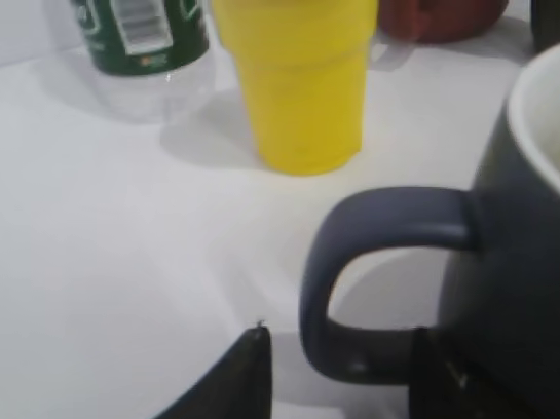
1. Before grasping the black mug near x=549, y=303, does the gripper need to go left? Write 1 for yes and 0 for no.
0
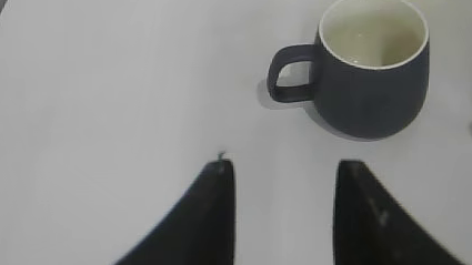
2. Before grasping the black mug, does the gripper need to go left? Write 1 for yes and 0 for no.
0
